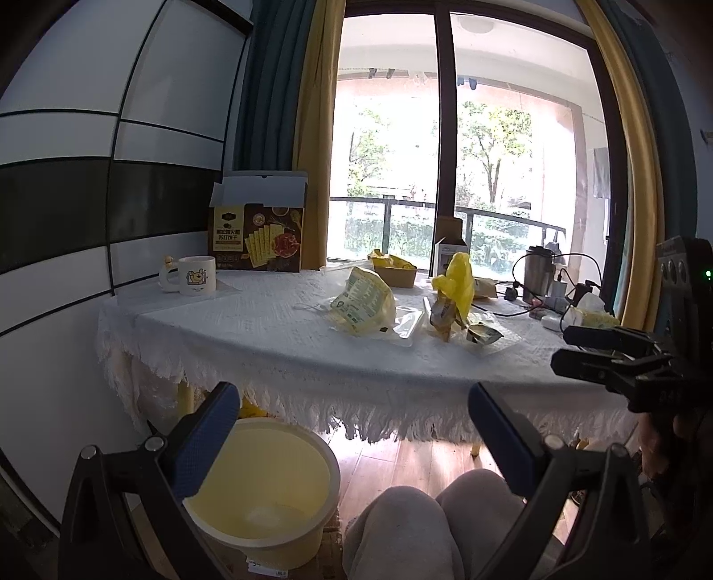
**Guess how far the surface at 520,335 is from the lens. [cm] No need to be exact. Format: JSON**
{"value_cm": 46}

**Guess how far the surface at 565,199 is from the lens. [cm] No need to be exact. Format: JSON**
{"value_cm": 184}

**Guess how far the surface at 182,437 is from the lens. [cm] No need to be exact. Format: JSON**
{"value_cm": 7}

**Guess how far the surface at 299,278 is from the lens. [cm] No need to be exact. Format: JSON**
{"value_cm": 82}

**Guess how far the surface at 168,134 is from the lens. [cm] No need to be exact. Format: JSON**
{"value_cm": 62}

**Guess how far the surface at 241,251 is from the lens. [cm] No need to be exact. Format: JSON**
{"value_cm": 85}

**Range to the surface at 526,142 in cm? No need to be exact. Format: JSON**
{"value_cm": 195}

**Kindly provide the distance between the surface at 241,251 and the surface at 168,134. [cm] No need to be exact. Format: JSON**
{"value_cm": 51}

